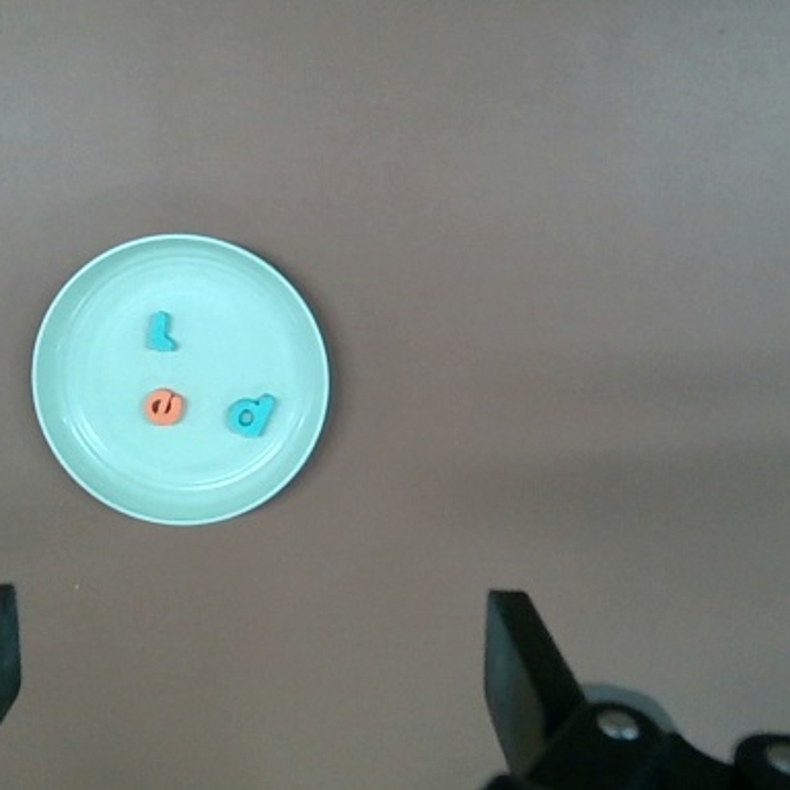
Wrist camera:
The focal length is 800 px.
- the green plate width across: 19.9 cm
